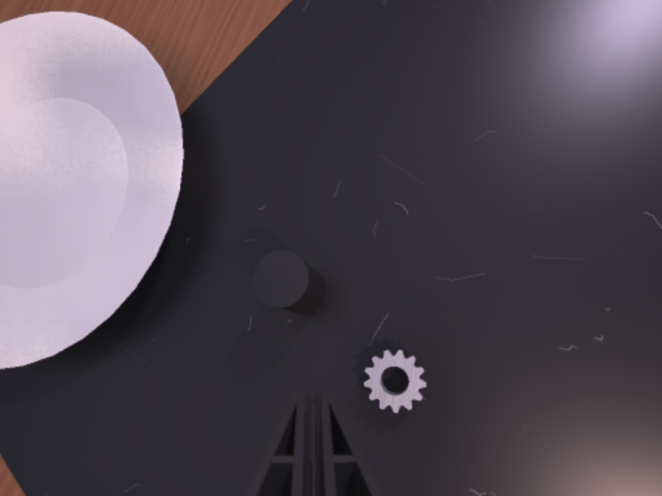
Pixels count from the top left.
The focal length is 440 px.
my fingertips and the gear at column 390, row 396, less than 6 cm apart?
no
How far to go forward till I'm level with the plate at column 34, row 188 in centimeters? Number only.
19
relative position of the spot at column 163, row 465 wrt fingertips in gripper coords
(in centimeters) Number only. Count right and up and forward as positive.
[-8, -11, 11]
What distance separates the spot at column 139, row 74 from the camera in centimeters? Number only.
26
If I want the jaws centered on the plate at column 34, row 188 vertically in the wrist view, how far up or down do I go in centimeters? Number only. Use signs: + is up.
3
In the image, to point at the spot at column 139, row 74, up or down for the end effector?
up
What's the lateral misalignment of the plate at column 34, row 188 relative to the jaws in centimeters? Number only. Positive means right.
-18
